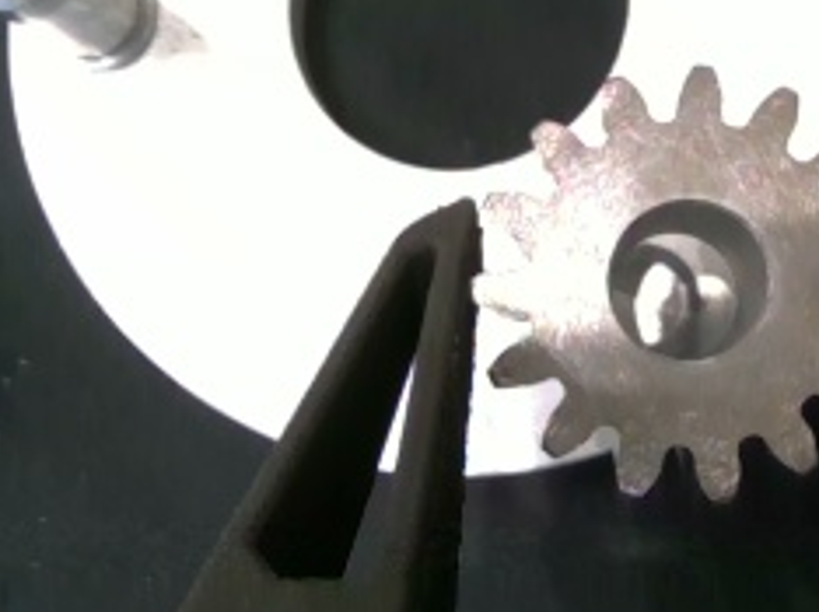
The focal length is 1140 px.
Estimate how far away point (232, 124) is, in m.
0.167
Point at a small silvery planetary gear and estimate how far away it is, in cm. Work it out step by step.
Location: (687, 295)
Edges: (675, 115), (707, 495)
Span in the image = sqrt((707 - 675)^2 + (495 - 115)^2) = 381 px
True span ≈ 3.6 cm
Distance from the camera = focal length * true span / span in the image = 1140 * 3.6 / 381 = 10.8 cm
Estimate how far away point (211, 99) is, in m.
0.168
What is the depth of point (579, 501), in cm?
16.7
